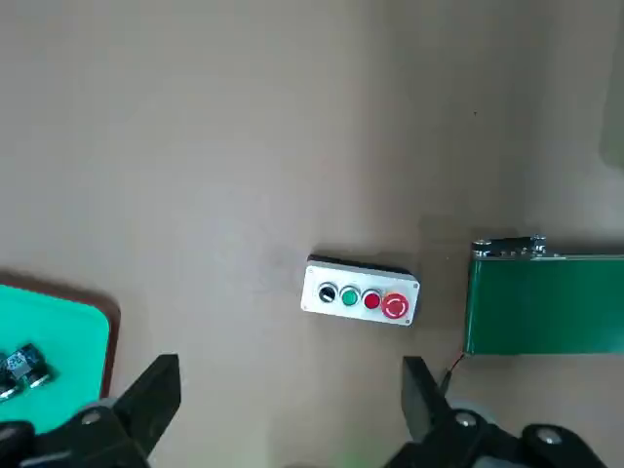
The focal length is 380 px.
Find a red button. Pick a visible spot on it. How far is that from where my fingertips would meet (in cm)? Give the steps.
Where the fingertips would meet: at (293, 362), depth ≈ 15.6 cm
Red button: at (395, 306), depth ≈ 54.4 cm
Ahead = object depth - fingertip depth = 54.4 - 15.6 = 38.8 cm
Right of the fingertips ≈ 12.6 cm
Down from the fingertips ≈ 4.6 cm
Distance = √(ahead² + right² + down²) = √(38.8² + 12.6² + 4.6²) = 41.1 cm
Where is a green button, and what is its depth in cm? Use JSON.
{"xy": [349, 296], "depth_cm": 55.4}
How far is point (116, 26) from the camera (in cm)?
55.0
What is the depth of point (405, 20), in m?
0.547
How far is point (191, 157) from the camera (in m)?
0.589
